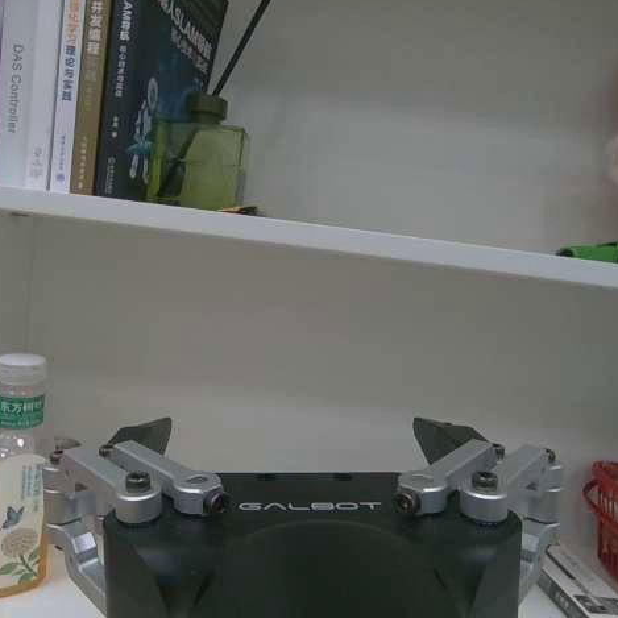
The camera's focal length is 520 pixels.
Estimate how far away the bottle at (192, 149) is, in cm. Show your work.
Physical span: about 9.4 cm
Edges: (151, 146), (247, 155)
Apparent span = sqrt((247 - 151)^2 + (155 - 146)^2) = 96 px
Depth = focal length * physical span / apparent span = 520 * 9.4 / 96 = 50.9 cm
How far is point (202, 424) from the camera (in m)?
0.66
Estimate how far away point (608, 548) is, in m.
0.61
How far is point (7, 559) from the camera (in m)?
0.44
